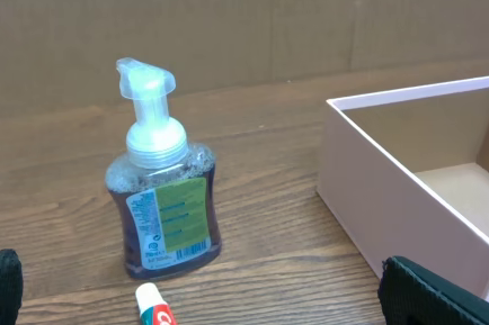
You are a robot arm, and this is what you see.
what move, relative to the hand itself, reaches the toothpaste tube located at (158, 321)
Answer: Should be 30 mm to the left, 145 mm down and 95 mm forward.
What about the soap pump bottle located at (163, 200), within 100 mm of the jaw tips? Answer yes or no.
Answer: no
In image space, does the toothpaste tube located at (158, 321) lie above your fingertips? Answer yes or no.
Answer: No.
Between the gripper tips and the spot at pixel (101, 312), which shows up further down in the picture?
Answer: In the picture, the spot at pixel (101, 312) appears further down.
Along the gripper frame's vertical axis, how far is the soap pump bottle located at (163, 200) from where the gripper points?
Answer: The gripper's vertical error to the soap pump bottle located at (163, 200), expressed in its own frame, is 80 mm down.
